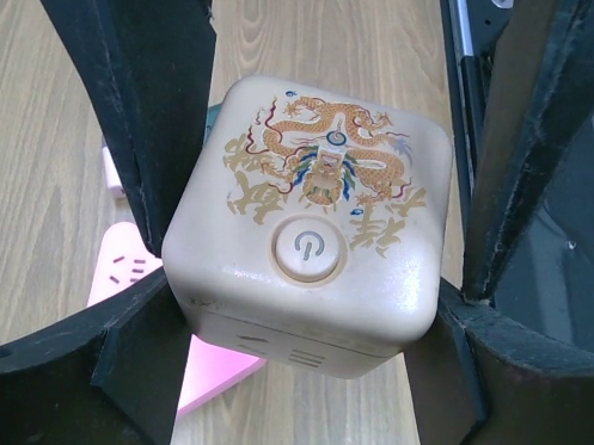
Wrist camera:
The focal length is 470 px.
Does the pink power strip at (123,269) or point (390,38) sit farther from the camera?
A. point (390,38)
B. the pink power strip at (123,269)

A

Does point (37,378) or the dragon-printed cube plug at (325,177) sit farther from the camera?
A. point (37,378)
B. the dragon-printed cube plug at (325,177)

B

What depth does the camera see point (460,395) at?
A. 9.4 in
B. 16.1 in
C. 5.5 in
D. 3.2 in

D

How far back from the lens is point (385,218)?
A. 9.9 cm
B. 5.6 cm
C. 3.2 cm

A

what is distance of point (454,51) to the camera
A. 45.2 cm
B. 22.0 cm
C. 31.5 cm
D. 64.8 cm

A

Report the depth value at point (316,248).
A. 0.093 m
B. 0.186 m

A

